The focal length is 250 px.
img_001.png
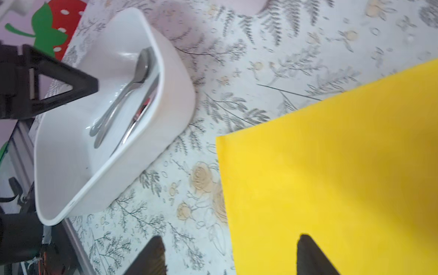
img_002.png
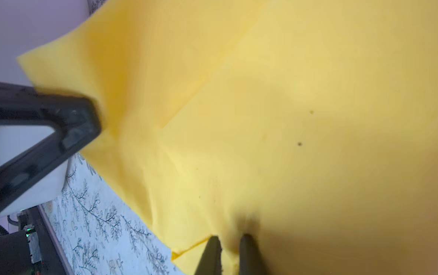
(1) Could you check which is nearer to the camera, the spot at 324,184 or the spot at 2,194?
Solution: the spot at 324,184
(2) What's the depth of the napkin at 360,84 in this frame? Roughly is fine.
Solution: about 64 millimetres
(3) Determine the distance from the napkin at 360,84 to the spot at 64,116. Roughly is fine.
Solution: about 101 millimetres
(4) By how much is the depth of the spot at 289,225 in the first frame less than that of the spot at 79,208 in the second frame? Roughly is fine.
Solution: 45 millimetres
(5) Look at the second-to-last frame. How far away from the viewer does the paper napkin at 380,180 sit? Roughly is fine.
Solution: about 174 millimetres
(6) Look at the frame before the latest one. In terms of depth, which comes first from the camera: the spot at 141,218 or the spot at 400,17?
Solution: the spot at 400,17
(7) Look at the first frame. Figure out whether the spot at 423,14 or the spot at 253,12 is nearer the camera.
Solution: the spot at 423,14
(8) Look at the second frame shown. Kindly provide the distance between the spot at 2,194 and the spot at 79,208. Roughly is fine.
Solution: about 166 millimetres
